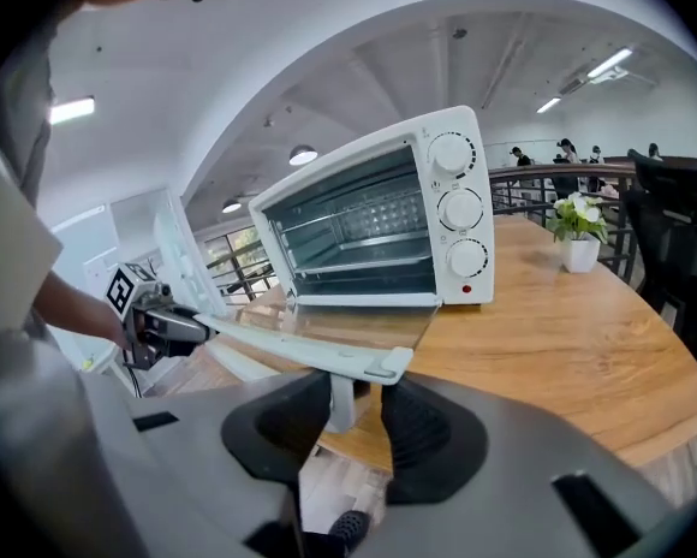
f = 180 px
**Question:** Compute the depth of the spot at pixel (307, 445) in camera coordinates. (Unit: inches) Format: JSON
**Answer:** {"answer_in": 2.8}

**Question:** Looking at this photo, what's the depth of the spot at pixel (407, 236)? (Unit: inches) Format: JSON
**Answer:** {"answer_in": 17.6}

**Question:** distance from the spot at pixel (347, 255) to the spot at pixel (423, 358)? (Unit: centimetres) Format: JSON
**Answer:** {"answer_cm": 33.6}

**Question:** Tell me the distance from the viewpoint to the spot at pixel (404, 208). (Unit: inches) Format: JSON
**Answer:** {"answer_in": 17.7}

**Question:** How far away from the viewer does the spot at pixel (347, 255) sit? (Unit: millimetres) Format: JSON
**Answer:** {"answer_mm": 482}

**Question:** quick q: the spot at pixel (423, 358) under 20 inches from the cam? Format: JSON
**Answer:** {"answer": true}

